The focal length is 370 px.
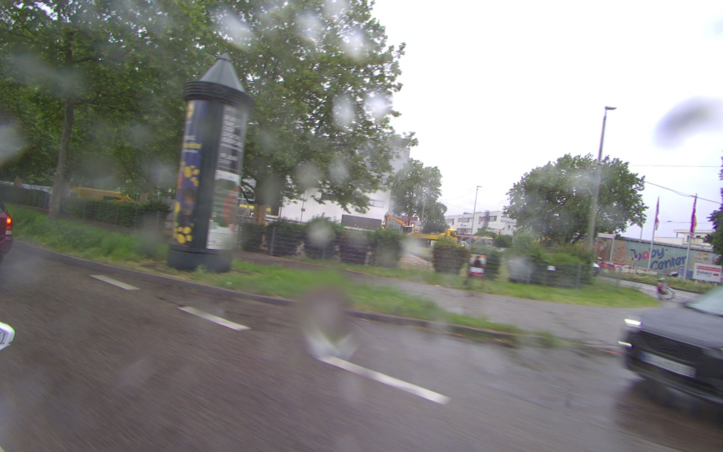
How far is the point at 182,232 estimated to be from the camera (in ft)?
29.2

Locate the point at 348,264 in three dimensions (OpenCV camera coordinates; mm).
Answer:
(-693, 1298, 17961)

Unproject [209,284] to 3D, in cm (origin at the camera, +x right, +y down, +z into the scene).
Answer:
(-314, 96, 759)

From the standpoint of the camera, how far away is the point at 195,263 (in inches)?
347

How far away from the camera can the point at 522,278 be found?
18479 millimetres

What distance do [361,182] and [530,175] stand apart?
195ft

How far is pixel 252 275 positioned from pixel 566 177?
75.7m

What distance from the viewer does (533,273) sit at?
18.5 m

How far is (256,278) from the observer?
8.37 meters

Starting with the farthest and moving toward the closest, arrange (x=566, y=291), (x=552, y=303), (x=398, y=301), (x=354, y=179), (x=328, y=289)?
(x=354, y=179), (x=566, y=291), (x=552, y=303), (x=328, y=289), (x=398, y=301)

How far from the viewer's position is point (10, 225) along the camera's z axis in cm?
634

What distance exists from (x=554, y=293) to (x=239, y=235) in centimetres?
1478

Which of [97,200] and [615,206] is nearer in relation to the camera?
[97,200]

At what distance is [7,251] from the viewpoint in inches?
248

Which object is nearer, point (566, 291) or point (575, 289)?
point (566, 291)

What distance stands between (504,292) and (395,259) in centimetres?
600

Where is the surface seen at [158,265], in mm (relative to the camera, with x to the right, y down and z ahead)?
(-5056, 694, 9165)

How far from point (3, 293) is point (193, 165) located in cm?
427

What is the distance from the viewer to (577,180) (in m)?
68.5

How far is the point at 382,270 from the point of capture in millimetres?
15982

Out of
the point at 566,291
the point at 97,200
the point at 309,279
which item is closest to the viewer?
the point at 309,279

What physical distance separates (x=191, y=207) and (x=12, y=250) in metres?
3.27

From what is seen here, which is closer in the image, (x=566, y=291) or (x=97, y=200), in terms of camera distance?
(x=566, y=291)
